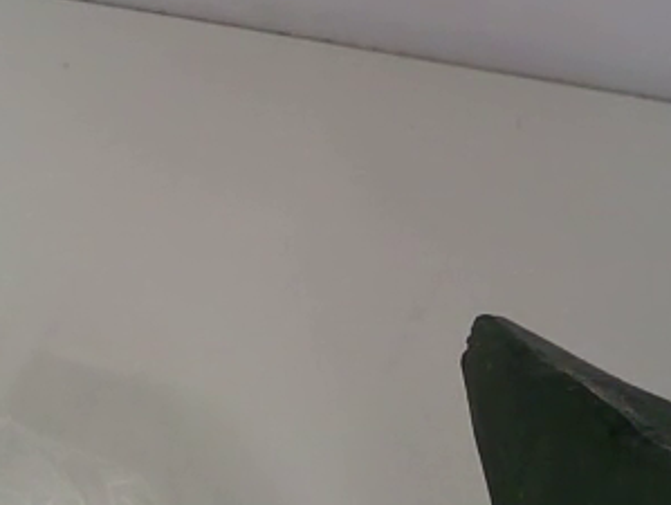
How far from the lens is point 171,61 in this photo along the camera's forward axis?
2.224 feet

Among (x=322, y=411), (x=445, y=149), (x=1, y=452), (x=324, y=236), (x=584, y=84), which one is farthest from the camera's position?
(x=584, y=84)

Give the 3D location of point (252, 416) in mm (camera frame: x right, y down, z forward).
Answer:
(-53, 102, 546)

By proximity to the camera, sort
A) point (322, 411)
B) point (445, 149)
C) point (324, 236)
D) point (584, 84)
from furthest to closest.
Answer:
1. point (584, 84)
2. point (445, 149)
3. point (324, 236)
4. point (322, 411)

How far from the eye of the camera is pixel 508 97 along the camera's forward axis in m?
0.719

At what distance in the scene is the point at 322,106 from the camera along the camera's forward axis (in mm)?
682

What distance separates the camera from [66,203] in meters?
0.597

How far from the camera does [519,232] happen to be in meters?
0.655

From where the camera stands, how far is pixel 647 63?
72.6cm

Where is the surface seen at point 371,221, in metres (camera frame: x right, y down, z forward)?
(0.024, -0.023, 0.636)

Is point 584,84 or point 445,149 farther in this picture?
point 584,84

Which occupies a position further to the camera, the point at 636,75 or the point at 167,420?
the point at 636,75

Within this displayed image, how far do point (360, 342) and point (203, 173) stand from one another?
16.6cm

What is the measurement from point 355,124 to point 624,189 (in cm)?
20.7

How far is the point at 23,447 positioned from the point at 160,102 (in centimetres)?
28.0

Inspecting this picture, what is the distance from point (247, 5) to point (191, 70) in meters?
0.076

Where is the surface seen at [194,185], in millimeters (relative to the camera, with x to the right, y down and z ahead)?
(-102, -49, 624)

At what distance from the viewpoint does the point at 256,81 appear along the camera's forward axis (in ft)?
2.238

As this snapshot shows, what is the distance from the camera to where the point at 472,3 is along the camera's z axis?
2.243 feet

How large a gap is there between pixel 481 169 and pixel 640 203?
12.1cm

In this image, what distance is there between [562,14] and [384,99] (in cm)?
14.7

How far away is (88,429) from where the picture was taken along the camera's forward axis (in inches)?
20.53

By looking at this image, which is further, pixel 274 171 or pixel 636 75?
pixel 636 75
